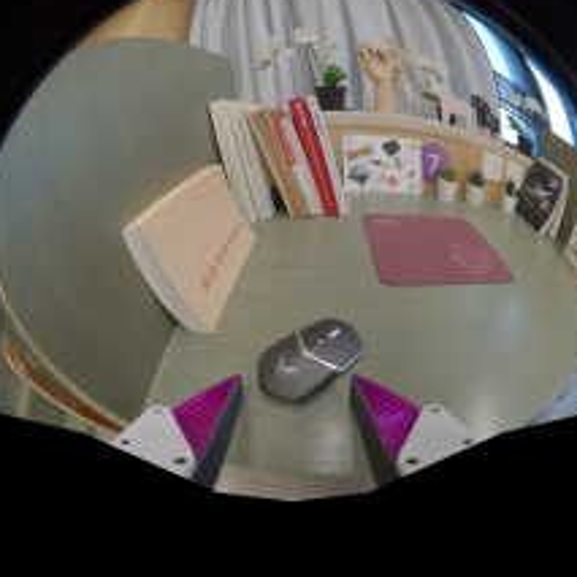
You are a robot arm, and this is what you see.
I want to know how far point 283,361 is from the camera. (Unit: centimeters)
roughly 20 cm

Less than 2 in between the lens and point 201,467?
no

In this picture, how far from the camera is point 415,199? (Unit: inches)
roughly 20 in

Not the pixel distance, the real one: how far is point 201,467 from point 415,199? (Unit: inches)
roughly 25 in

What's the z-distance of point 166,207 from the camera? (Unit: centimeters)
roughly 22 cm

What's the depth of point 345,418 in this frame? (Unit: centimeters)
roughly 18 cm

